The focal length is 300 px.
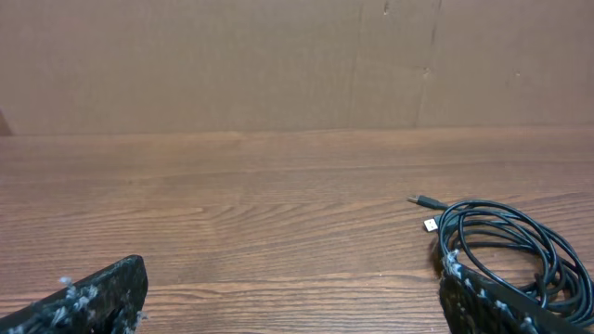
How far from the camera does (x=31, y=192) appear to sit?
426mm

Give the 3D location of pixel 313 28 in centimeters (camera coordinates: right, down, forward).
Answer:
(2.7, -25.3, 54.4)

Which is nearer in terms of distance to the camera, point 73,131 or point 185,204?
point 185,204

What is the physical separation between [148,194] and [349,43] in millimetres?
431

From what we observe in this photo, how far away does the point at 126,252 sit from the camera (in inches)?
12.96

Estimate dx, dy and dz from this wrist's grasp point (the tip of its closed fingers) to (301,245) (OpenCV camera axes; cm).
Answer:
(0.4, 5.4, 24.7)

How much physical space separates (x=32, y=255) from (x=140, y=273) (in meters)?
0.341

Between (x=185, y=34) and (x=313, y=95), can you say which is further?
(x=313, y=95)

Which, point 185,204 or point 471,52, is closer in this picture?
point 185,204

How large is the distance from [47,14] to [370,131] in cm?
61.6

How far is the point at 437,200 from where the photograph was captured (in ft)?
1.334

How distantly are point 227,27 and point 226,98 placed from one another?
130 mm

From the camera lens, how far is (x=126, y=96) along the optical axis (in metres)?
0.578

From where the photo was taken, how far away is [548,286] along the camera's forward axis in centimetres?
29.2

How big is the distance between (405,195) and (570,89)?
1.706 feet

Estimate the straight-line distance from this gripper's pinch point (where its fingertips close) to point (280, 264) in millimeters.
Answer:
232

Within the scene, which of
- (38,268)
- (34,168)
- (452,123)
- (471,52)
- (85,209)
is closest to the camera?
(38,268)

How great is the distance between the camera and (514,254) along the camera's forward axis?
12.95 inches

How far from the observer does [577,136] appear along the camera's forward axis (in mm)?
611

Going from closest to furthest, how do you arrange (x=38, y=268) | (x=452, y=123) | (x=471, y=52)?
(x=38, y=268), (x=471, y=52), (x=452, y=123)

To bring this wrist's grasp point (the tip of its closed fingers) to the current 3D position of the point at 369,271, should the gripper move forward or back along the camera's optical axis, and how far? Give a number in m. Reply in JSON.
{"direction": "forward", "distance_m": 0.215}

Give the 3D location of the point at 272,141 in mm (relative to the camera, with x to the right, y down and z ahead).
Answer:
(-49, -51, 580)

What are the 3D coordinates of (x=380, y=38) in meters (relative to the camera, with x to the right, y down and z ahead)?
(0.153, -0.242, 0.561)

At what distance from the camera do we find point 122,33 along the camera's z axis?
528 mm

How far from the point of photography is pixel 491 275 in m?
0.289

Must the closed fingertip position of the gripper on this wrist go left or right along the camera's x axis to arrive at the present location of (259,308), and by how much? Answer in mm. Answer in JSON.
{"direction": "left", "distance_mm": 34}

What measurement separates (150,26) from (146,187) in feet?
0.960
